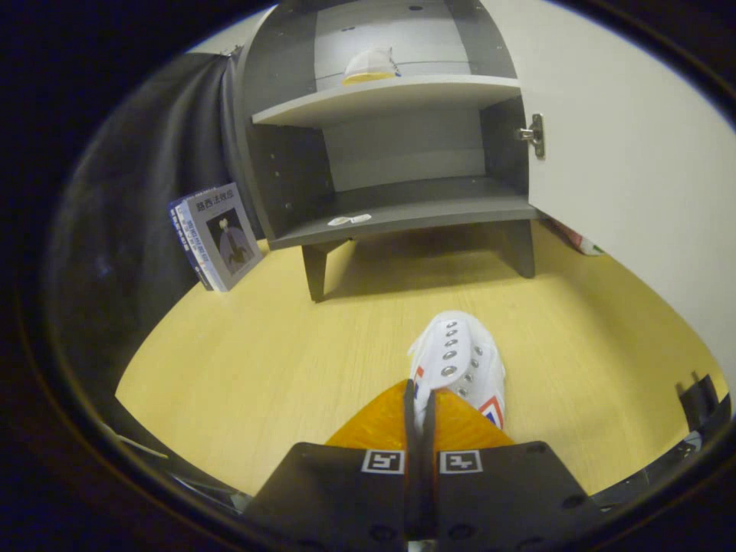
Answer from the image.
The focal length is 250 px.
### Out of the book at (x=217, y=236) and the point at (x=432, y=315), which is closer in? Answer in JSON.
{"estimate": "point at (x=432, y=315)"}

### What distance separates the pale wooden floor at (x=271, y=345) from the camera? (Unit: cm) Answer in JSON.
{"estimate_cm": 32.7}

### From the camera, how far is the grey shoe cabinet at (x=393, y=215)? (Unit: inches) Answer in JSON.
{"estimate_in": 11.6}

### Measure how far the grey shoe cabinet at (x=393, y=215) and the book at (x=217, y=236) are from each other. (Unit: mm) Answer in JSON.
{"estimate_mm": 430}

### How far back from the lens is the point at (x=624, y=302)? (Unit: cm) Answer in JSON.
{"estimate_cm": 20.5}

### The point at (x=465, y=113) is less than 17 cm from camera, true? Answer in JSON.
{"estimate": false}

